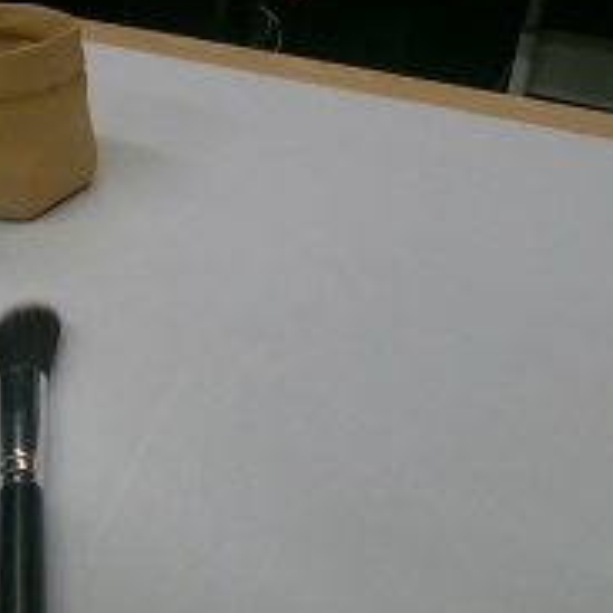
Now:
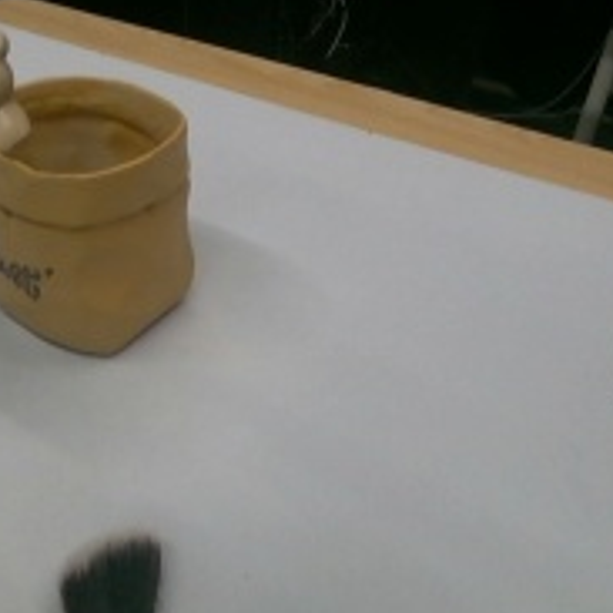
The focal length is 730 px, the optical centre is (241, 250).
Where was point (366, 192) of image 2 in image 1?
[253, 112]
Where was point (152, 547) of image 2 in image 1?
[53, 316]
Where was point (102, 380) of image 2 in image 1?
[22, 237]
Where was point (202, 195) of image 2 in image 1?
[113, 121]
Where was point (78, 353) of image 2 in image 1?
[2, 220]
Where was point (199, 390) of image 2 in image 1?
[101, 238]
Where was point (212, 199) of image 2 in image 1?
[122, 122]
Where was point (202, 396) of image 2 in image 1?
[104, 242]
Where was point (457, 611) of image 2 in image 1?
[291, 349]
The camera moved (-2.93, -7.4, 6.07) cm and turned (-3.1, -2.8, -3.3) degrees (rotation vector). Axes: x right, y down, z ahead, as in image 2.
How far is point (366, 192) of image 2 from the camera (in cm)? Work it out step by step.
In image 1: (253, 112)
Lens distortion: small
Without the rotation = (253, 112) rotated by (3.1, 2.8, 3.3) degrees = (298, 72)
Parallax in y = 72 − 192 = -120 px
Pixels from centre = 72 − 250 = -178 px
Depth = (focal length × move down − pixels from centre × move ahead) ÷ parallax = (730 × (-7.4) − (-178) × 6.07) ÷ (-120) = (-5402 − (-1080.46)) ÷ (-120) = -4321.54 ÷ (-120) = 36.0 cm
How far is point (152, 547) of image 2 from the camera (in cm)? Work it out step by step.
In image 1: (53, 316)
Lens distortion: small
Without the rotation = (53, 316) rotated by (3.1, 2.8, 3.3) degrees = (89, 266)
Parallax in y = 266 − 547 = -281 px
Pixels from centre = 266 − 250 = 16 px
Depth = (focal length × move down − pixels from centre × move ahead) ÷ parallax = (730 × (-7.4) − 16 × 6.07) ÷ (-281) = (-5402 − 97.12) ÷ (-281) = -5499.12 ÷ (-281) = 19.6 cm
